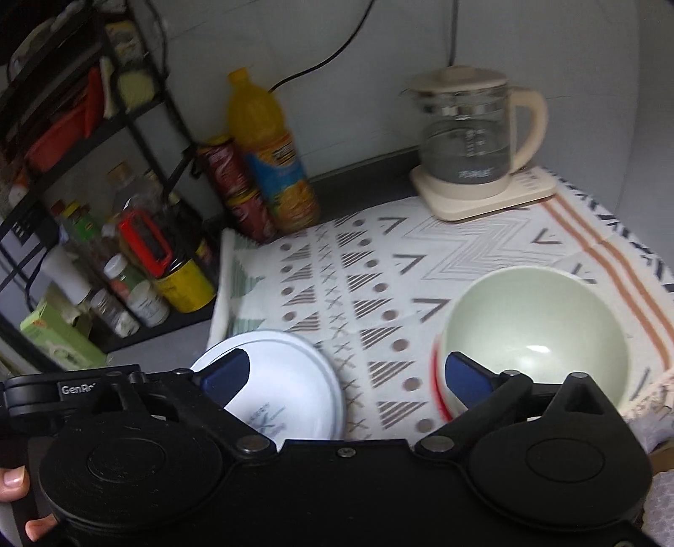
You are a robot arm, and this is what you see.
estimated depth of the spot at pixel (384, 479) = 4.8 centimetres.
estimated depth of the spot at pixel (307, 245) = 49.7 centimetres.
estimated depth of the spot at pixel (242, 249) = 47.8 centimetres.
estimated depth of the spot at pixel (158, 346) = 44.0 centimetres.
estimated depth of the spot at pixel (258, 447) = 5.4 centimetres.
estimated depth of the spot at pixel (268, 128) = 40.0 centimetres.
